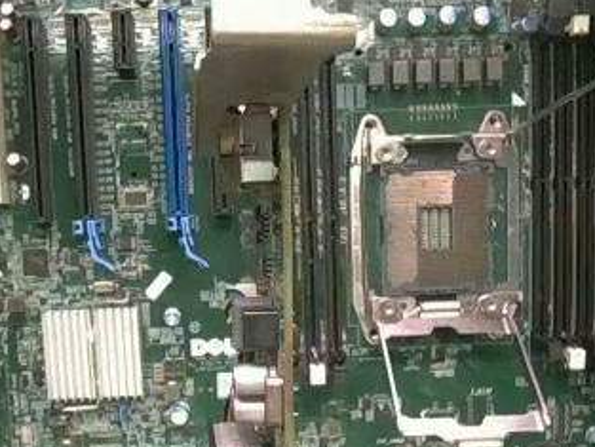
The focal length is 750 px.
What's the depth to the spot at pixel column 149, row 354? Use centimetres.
33.7 centimetres.
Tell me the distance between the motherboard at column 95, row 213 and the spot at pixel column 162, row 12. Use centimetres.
9.3 centimetres.
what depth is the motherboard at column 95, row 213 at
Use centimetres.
33.3 centimetres.
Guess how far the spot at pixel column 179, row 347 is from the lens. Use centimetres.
33.8 centimetres.
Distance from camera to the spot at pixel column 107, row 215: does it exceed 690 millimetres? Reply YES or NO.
NO.
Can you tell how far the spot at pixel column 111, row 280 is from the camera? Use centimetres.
33.5 centimetres.
